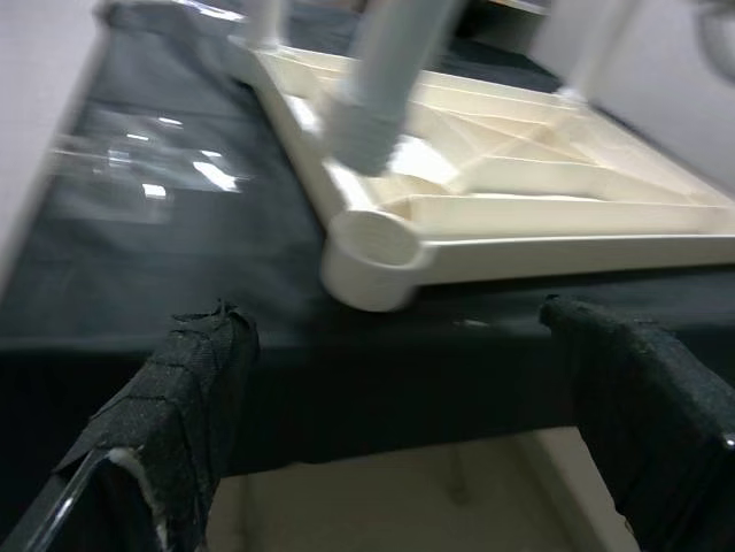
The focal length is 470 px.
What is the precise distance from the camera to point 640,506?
0.070 meters

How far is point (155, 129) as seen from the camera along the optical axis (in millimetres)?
355

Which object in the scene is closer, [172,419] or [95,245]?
[172,419]

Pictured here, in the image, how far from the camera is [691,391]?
0.065 m

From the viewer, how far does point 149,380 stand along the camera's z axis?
0.222 ft

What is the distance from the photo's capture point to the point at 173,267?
0.256 m

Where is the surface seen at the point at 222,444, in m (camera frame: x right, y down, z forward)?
(-0.026, 0.029, 0.080)

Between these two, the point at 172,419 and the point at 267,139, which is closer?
the point at 172,419

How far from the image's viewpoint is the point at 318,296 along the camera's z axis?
271 mm

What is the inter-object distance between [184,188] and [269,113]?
0.153m

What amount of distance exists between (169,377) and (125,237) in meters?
0.225

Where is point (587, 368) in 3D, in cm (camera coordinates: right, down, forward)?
(4.0, 1.7, 8.6)

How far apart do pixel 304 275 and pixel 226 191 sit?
0.095m

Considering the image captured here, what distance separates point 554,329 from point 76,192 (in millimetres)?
285

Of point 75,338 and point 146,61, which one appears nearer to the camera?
point 75,338

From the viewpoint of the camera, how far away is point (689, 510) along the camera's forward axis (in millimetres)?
62

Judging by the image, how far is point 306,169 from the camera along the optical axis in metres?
0.351

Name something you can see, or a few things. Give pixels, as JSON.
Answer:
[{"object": "socket", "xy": [372, 247]}]
